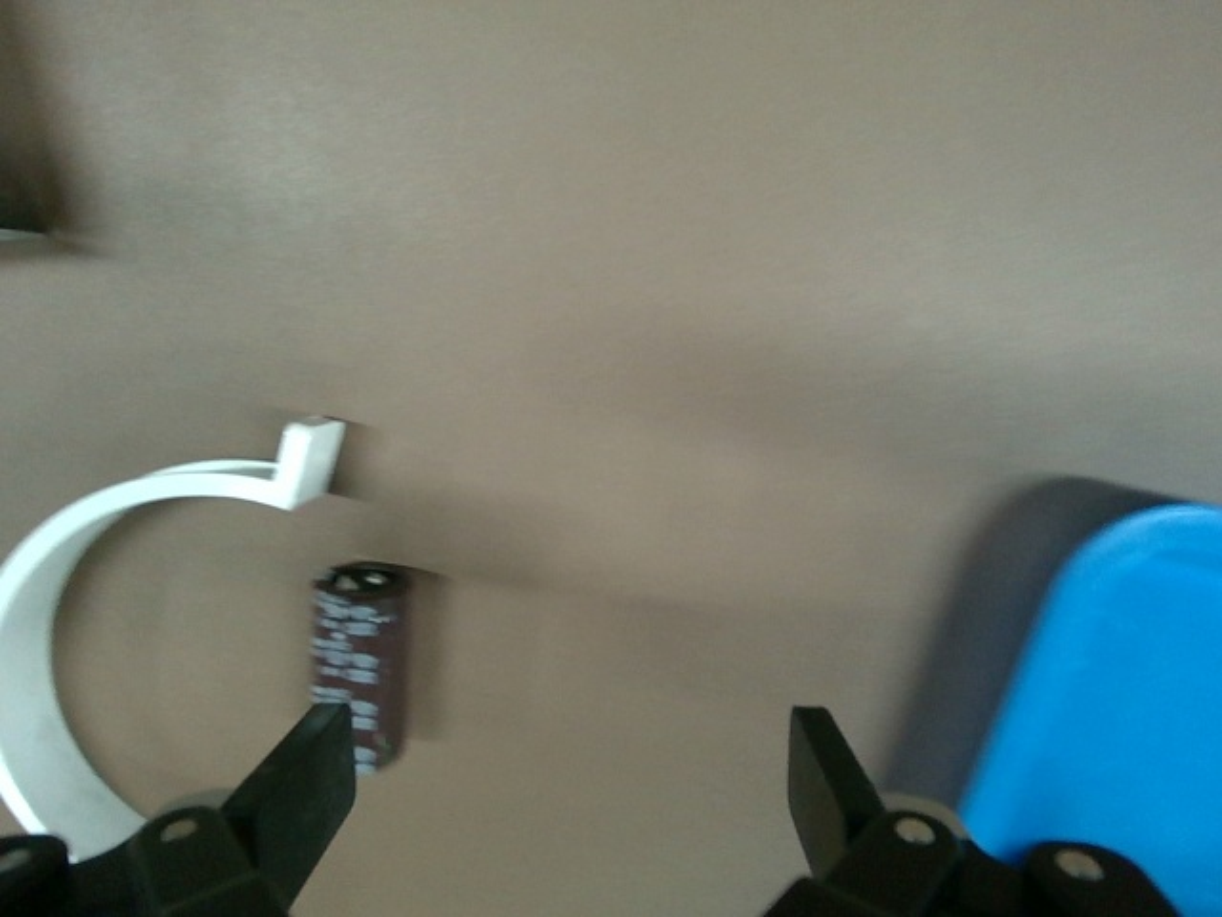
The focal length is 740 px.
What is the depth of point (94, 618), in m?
0.25
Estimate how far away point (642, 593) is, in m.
0.25
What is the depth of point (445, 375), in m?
0.23
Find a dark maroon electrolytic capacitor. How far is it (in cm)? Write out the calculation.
Pixel: (359, 660)
Edge pixels: (313, 667), (406, 669)
Span in pixels = √((406 - 313)² + (669 - 667)²) = 93 px
Real span ≈ 2.8 cm
Distance = focal length · real span / span in pixels = 740 · 2.8 / 93 = 22.3 cm
